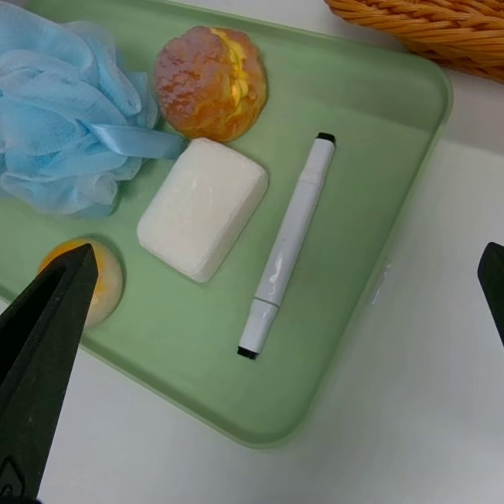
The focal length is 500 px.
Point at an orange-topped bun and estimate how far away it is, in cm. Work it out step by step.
Position in the image: (209, 66)
Edge pixels: (156, 84), (267, 84)
Apparent span = 267 - 156 = 111 px
Physical span ≈ 7.5 cm
Depth = focal length * physical span / apparent span = 500 * 7.5 / 111 = 33.8 cm
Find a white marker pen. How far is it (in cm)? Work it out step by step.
Position in the image: (274, 280)
Edge pixels: (246, 357), (328, 134)
Apparent span = sqrt((328 - 246)^2 + (357 - 134)^2) = 238 px
Physical span ≈ 15.2 cm
Depth = focal length * physical span / apparent span = 500 * 15.2 / 238 = 31.9 cm
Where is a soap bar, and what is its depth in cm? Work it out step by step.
Position in the image: (206, 202)
Edge pixels: (167, 263), (236, 152)
Apparent span = sqrt((236 - 167)^2 + (263 - 152)^2) = 131 px
Physical span ≈ 8.5 cm
Depth = focal length * physical span / apparent span = 500 * 8.5 / 131 = 32.4 cm
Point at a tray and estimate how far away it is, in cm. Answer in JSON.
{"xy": [364, 93], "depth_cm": 33.7}
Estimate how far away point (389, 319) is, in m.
0.302
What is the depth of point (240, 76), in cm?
32.9
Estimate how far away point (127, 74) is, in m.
0.342
